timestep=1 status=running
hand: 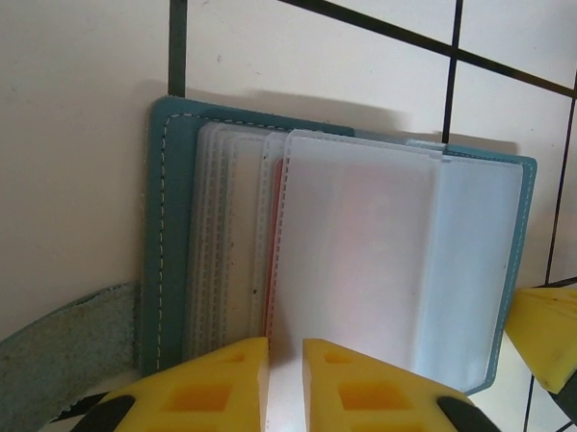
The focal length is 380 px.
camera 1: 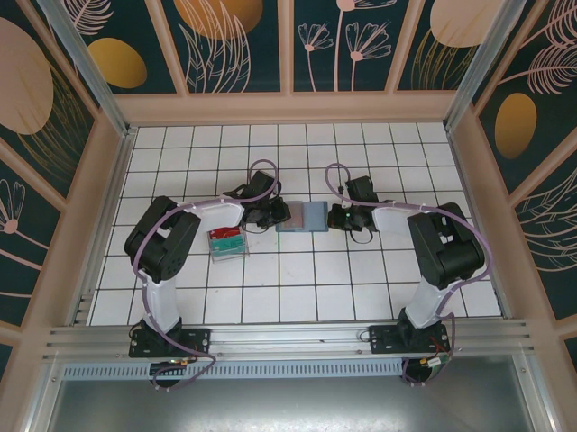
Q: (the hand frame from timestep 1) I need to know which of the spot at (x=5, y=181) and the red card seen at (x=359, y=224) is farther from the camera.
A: red card seen at (x=359, y=224)
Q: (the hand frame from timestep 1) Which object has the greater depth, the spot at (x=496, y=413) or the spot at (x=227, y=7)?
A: spot at (x=496, y=413)
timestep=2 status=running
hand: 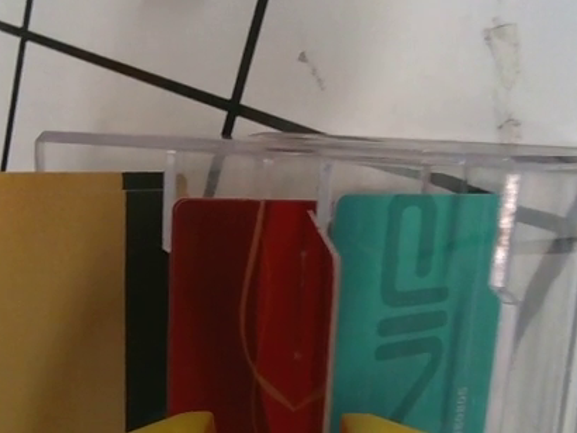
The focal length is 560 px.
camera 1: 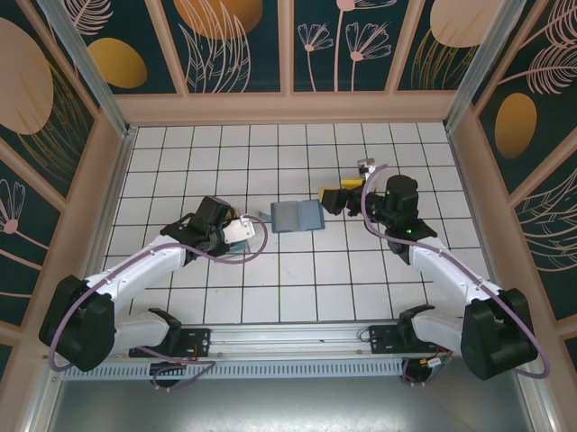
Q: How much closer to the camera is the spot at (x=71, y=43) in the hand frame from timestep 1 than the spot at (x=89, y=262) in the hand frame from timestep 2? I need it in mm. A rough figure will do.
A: 51
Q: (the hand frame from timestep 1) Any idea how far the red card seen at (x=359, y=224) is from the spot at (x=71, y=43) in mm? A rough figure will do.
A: 77
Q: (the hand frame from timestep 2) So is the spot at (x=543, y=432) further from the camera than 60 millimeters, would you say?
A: Yes
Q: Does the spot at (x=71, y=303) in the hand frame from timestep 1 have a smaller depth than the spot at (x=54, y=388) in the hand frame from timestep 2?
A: Yes
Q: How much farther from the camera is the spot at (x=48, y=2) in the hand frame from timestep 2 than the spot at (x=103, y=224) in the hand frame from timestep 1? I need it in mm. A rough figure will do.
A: 124
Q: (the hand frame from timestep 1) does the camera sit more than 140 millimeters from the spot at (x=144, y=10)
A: No
